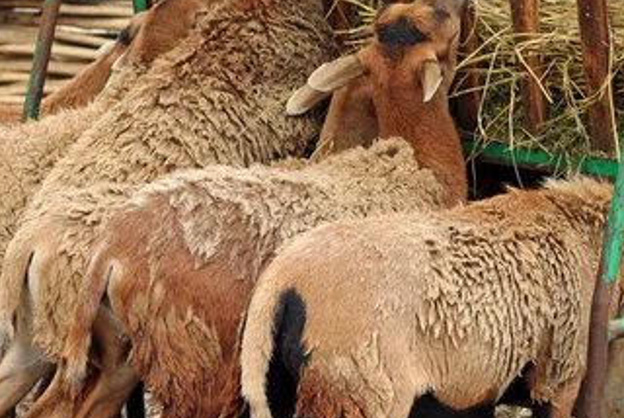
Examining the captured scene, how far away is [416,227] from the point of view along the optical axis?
209 inches

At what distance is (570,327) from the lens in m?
5.58

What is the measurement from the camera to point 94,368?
233 inches

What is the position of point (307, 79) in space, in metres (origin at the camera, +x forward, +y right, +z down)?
(6.95, -0.02, -0.52)

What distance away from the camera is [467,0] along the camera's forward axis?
21.0ft

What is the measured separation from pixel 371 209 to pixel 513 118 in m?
0.85

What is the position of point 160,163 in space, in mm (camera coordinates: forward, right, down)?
(6277, -544, -165)

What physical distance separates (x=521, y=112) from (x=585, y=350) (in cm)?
110

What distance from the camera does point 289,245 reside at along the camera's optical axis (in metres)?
5.21

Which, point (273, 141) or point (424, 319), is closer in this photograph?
point (424, 319)

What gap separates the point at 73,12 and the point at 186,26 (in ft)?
14.4

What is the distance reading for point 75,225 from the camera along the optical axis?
573 centimetres

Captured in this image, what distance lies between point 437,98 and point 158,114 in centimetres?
102

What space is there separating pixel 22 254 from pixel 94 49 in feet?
19.1

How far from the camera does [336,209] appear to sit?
5763mm

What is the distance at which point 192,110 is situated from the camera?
6493 mm

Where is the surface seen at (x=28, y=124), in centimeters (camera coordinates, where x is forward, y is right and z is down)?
(692, -113, -34)

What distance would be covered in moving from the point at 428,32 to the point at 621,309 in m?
1.19

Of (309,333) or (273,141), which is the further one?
(273,141)

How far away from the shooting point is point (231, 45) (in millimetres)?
6809
